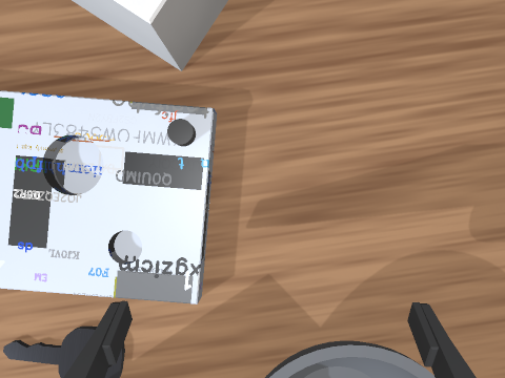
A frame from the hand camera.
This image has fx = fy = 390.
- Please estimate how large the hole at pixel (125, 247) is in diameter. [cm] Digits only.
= 1.4
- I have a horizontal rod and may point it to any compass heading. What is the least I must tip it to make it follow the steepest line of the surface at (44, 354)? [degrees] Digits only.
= 0
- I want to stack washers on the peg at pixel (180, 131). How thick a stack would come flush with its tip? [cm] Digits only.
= 0.7
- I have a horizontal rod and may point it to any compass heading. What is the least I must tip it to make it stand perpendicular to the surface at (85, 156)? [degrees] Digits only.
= 90
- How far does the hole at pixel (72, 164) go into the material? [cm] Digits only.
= 0.9
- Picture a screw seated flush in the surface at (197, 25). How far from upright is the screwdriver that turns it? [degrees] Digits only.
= 90
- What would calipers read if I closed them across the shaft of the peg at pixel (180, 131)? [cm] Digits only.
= 1.0
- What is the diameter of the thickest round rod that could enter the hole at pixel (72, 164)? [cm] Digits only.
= 2.5
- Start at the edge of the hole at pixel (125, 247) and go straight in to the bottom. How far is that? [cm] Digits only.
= 0.6
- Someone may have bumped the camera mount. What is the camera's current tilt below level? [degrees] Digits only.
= 89
